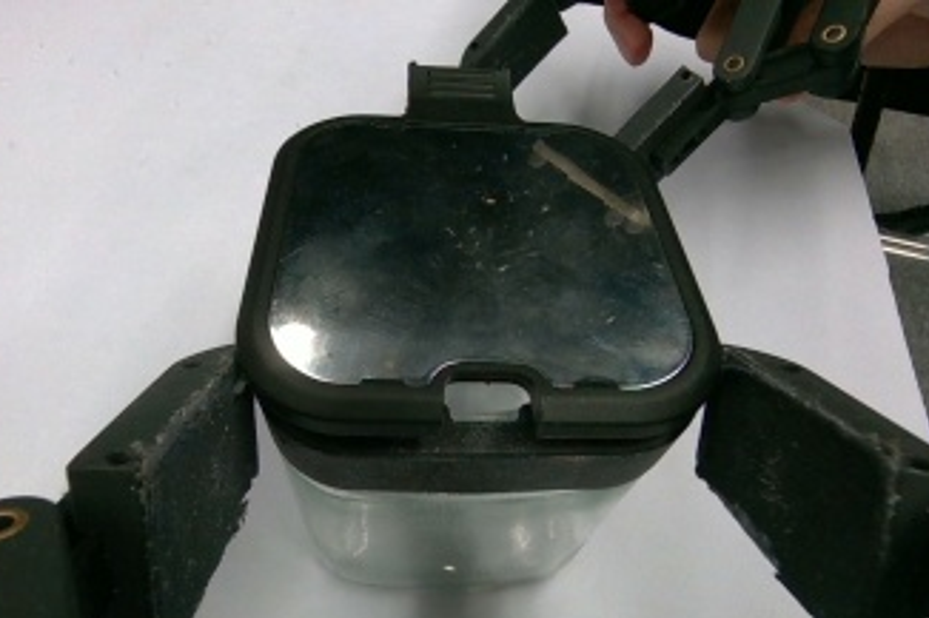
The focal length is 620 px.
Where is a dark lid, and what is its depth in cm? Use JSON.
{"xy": [468, 257], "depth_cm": 8.9}
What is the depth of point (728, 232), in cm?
23.9
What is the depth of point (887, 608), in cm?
6.7
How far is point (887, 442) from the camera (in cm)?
6.8
